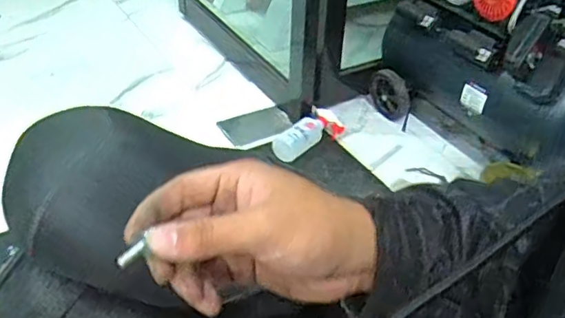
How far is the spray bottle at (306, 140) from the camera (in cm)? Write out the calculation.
Opposite edges: (277, 158), (341, 123)
Real size: about 18.6 cm
Apparent size = sqrt((341 - 277)^2 + (158 - 123)^2) = 73 px
Focal length: about 540 px
Depth = focal length * real size / apparent size = 540 * 18.6 / 73 = 137.6 cm
